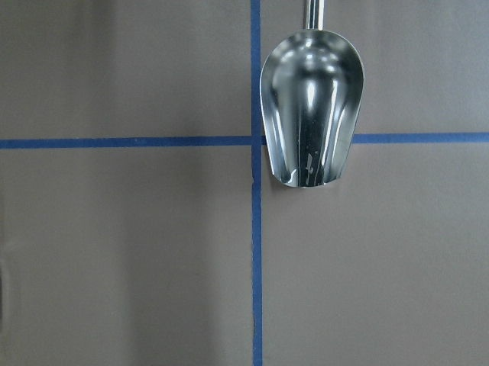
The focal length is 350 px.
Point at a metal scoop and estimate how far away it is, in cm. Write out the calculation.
Position in the image: (311, 81)
Edges: (260, 93), (361, 93)
Size in the image = 361 - 260 = 101 px
Physical size ~ 9.4 cm
Depth = focal length * physical size / size in the image = 350 * 9.4 / 101 = 32.6 cm
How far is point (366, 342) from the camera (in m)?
0.365
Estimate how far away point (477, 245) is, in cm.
36.4
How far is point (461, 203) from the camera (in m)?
0.365
